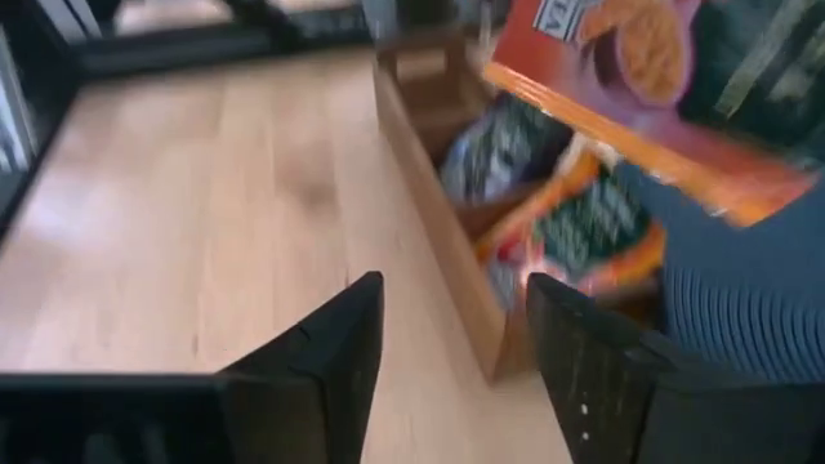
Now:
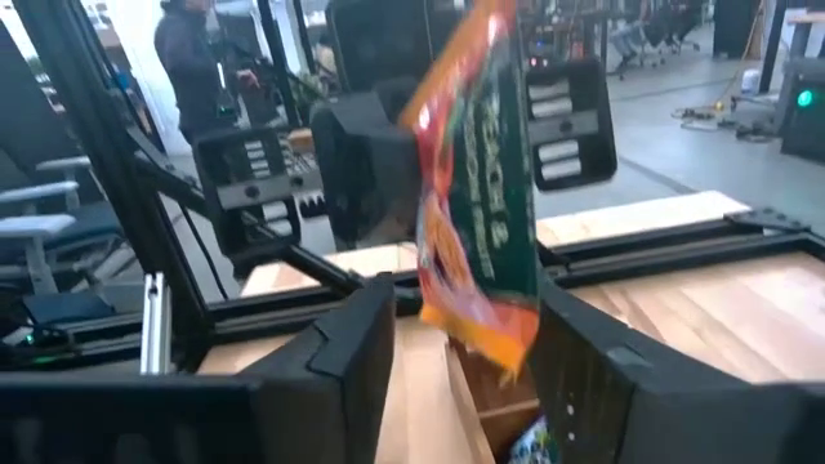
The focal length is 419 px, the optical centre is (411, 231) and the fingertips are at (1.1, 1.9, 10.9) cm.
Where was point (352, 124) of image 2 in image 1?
out of view
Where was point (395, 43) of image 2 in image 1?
out of view
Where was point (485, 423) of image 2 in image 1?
[420, 136]
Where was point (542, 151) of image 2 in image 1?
out of view
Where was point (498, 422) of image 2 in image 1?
[434, 135]
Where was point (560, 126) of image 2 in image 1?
out of view
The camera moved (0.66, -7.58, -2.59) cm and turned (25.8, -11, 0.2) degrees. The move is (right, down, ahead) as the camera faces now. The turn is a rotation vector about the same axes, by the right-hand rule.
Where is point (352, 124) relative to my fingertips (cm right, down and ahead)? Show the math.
Same point in image 1: out of view, so can't triangulate
Depth ≈ 15.8 cm
Right of the camera = (x − centre x) × depth ÷ focal length = (352 − 411) × 15.8 ÷ 419 = -2.2 cm
Down from the camera = (y − centre y) × depth ÷ focal length = (124 − 231) × 15.8 ÷ 419 = -4.0 cm
Offset = (right, down, depth) − fingertips = (-2.2, -4.0, 15.8) − (1.1, 1.9, 10.9) = (-3.3, -5.9, 4.9) cm
If I closed now, would that point be between the fingertips? no
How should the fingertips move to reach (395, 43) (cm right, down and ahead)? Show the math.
Same point in image 1: out of view, so can't triangulate
Depth ≈ 19.9 cm
Right of the camera = (x − centre x) × depth ÷ focal length = (395 − 411) × 19.9 ÷ 419 = -0.8 cm
Down from the camera = (y − centre y) × depth ÷ focal length = (43 − 231) × 19.9 ÷ 419 = -8.9 cm
Offset = (right, down, depth) − fingertips = (-0.8, -8.9, 19.9) − (1.1, 1.9, 10.9) = (-1.9, -10.8, 9.0) cm
If I closed now, would that point be between the fingertips? no
